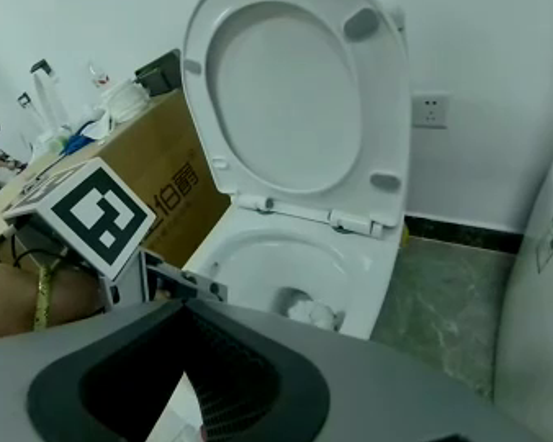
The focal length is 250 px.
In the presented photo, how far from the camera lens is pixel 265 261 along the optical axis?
23.25 inches

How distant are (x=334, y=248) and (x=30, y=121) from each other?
3776 mm

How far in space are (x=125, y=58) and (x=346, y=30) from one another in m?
0.89

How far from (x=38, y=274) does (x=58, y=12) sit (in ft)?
4.39

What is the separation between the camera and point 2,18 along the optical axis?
0.65m

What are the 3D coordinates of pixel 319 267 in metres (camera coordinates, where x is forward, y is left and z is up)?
(0.546, -0.092, -0.097)

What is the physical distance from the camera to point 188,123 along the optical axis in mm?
637

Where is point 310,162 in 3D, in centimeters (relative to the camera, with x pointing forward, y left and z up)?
(40.4, -5.6, 9.1)

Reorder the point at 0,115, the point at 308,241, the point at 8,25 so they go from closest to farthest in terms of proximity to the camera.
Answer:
1. the point at 308,241
2. the point at 8,25
3. the point at 0,115

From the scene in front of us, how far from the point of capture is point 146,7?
1.695 feet

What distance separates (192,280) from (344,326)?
0.26m

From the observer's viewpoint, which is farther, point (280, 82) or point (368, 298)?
point (368, 298)

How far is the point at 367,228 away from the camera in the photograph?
1.396 ft

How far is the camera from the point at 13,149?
1933 millimetres

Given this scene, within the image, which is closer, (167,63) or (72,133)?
(167,63)

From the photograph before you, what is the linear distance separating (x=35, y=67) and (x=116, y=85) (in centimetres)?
137.7

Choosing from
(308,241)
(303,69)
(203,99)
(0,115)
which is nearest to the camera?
(303,69)

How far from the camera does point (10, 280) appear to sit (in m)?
0.10

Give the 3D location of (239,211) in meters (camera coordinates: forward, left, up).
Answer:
(0.571, 0.083, 0.020)

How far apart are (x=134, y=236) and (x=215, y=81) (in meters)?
0.33

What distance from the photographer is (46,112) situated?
2.805 feet

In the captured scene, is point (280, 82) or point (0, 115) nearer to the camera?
point (280, 82)

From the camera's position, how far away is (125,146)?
18.89 inches
